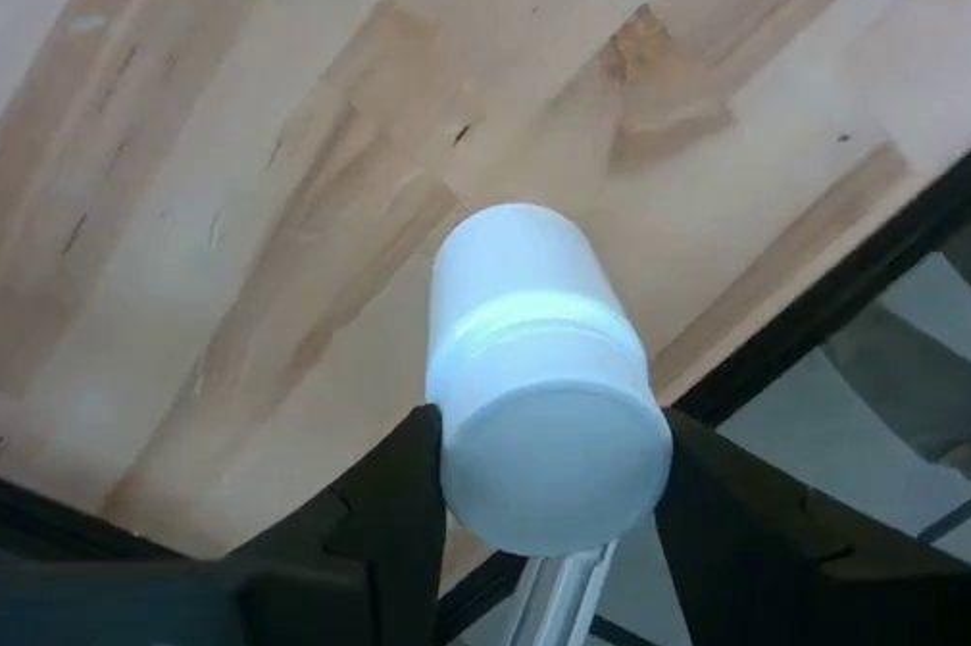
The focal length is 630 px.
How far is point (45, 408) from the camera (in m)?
0.187
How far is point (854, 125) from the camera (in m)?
0.176
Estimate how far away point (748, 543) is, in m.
0.071
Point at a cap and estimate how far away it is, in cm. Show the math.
Location: (452, 387)
Opposite edges: (445, 443), (668, 443)
Size in the image = 668 − 445 = 223 px
Physical size ≈ 3.3 cm
Distance from the camera = focal length × physical size ÷ size in the image = 630 × 3.3 ÷ 223 = 9.3 cm
